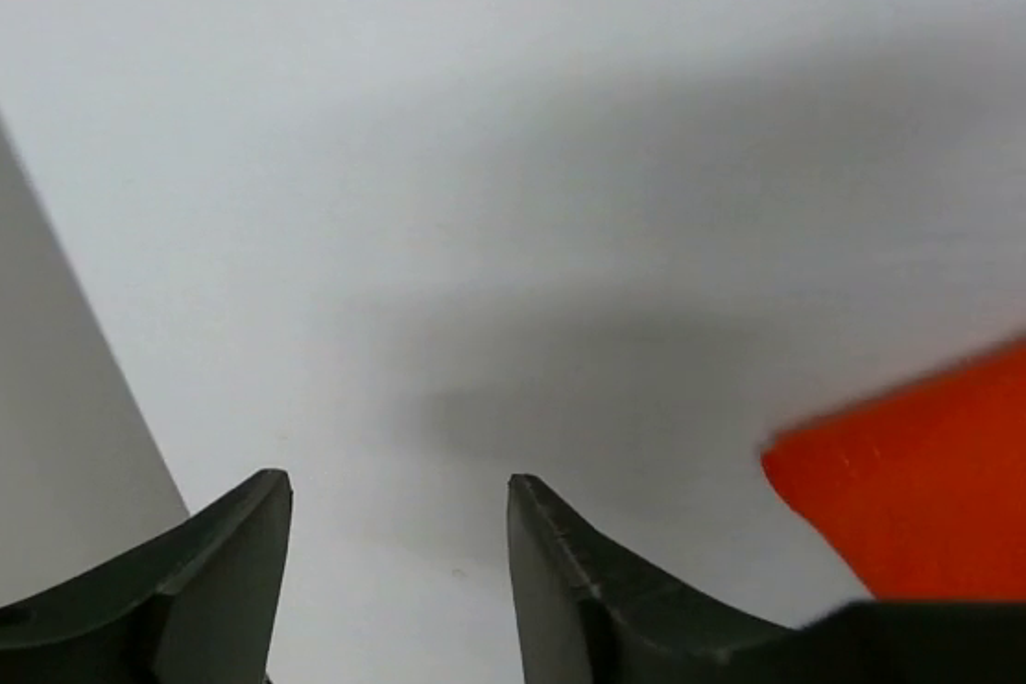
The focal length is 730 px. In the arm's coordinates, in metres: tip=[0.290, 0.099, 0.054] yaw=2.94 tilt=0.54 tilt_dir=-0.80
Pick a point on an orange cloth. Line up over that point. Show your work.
Orange cloth: pixel (908, 478)
Going straight down, the gripper lands at: (488, 375)
Offset right in the image ≈ 0.093 m
Offset up in the image ≈ 0.004 m
Image right, in the arm's axes = (cos(yaw), sin(yaw)) = (cos(2.94), sin(2.94)) = (-0.980, 0.200)
Image up, in the arm's axes = (-sin(yaw), cos(yaw)) = (-0.200, -0.980)
Move = offset right × image right + offset up × image up = 0.093 × (-0.980, 0.200) + 0.004 × (-0.200, -0.980) = (-0.092, 0.015) m
Target = tip + move = (0.290, 0.099) + (-0.092, 0.015) = (0.198, 0.114) m
Distance to move = √((-0.092)² + 0.015²) = 0.093 m
Lined up to begin with (within 0.02 m)? 0.093 ≥ 0.02, so no
